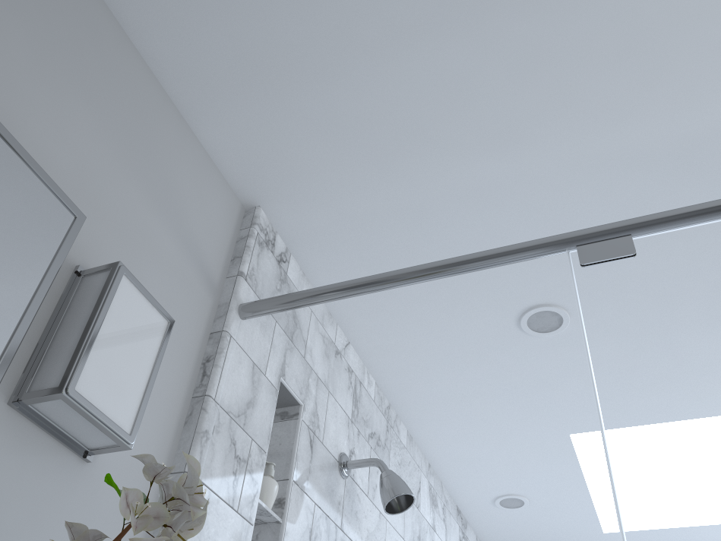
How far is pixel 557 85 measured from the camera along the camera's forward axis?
1.41 m

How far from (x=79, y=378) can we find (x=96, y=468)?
0.65ft

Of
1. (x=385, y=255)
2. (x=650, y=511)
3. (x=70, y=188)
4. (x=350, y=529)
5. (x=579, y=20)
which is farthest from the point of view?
(x=650, y=511)

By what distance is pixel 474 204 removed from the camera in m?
1.66

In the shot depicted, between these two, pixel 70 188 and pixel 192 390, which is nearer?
pixel 70 188

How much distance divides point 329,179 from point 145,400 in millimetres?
755

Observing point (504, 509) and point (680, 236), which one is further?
point (504, 509)

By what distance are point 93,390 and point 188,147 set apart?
2.35ft

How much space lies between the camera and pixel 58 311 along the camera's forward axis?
1.05m

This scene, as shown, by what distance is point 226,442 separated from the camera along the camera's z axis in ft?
16.8

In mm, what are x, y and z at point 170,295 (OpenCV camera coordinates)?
(-380, 51, 1345)

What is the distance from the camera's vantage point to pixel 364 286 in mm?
1402

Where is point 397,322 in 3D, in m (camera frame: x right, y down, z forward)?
(0.33, 0.46, 6.00)

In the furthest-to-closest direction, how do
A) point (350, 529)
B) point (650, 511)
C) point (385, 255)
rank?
point (650, 511)
point (350, 529)
point (385, 255)

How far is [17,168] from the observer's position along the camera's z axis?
1007 mm

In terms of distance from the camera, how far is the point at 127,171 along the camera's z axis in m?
1.30

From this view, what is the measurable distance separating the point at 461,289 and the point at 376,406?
1.25 m

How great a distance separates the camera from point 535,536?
568cm

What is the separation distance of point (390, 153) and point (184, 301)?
57 cm

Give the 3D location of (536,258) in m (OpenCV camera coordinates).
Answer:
(1.37, -0.09, 5.26)

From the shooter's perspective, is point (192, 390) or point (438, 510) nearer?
point (192, 390)

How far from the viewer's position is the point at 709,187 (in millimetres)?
1567

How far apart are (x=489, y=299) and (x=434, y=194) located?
13.9 ft
